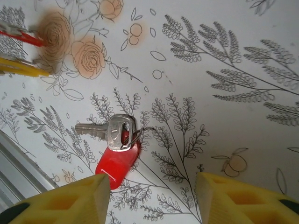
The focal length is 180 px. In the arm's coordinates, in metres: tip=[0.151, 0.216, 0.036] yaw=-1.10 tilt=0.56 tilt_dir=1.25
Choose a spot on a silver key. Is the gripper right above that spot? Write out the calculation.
Silver key: at (113, 132)
Spot straight below the gripper: (168, 165)
Offset right in the image ≈ -0.038 m
Offset up in the image ≈ 0.020 m
Image right, in the arm's axes = (cos(yaw), sin(yaw)) = (cos(-1.10), sin(-1.10)) = (0.454, -0.891)
Image up, in the arm's axes = (-sin(yaw), cos(yaw)) = (0.891, 0.454)
Move = offset right × image right + offset up × image up = -0.038 × (0.454, -0.891) + 0.020 × (0.891, 0.454) = (0.001, 0.043) m
New position = tip + move = (0.151, 0.216) + (0.001, 0.043) = (0.152, 0.259) m
Distance to move = √(0.001² + 0.043²) = 0.043 m
Lined up (within 0.02 m)? 0.043 ≥ 0.02, so no
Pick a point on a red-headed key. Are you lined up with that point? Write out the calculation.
Red-headed key: at (116, 161)
Spot straight below the gripper: (168, 165)
Offset right in the image ≈ -0.037 m
Offset up in the image ≈ 0.000 m
Image right, in the arm's axes = (cos(yaw), sin(yaw)) = (cos(-1.10), sin(-1.10)) = (0.454, -0.891)
Image up, in the arm's axes = (-sin(yaw), cos(yaw)) = (0.891, 0.454)
Move = offset right × image right + offset up × image up = -0.037 × (0.454, -0.891) + 0.000 × (0.891, 0.454) = (-0.017, 0.033) m
New position = tip + move = (0.151, 0.216) + (-0.017, 0.033) = (0.134, 0.249) m
Distance to move = √((-0.017)² + 0.033²) = 0.037 m
Lined up (within 0.02 m)? 0.037 ≥ 0.02, so no
